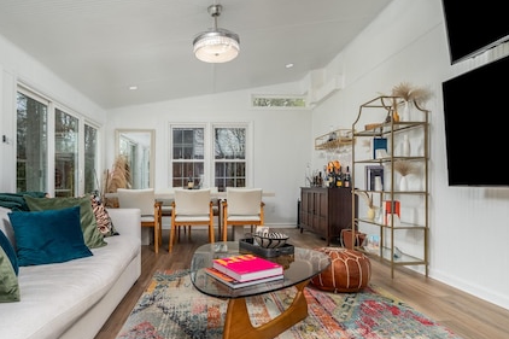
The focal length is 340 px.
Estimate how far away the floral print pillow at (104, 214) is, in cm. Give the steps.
Opposite edges: (92, 195), (110, 236)
Physical span: about 38.4 cm
Apparent span = sqrt((110 - 92)^2 + (236 - 195)^2) = 45 px
Depth = focal length * physical span / apparent span = 340 * 38.4 / 45 = 290.1 cm
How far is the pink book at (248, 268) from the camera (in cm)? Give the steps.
Opposite edges: (218, 270), (279, 265)
Physical span: about 32.4 cm
Apparent span = sqrt((279 - 218)^2 + (270 - 265)^2) = 61 px
Depth = focal length * physical span / apparent span = 340 * 32.4 / 61 = 180.6 cm
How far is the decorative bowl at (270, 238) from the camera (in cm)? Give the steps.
Opposite edges: (253, 238), (288, 239)
Physical span: about 24.4 cm
Apparent span = sqrt((288 - 253)^2 + (239 - 238)^2) = 35 px
Depth = focal length * physical span / apparent span = 340 * 24.4 / 35 = 237.0 cm
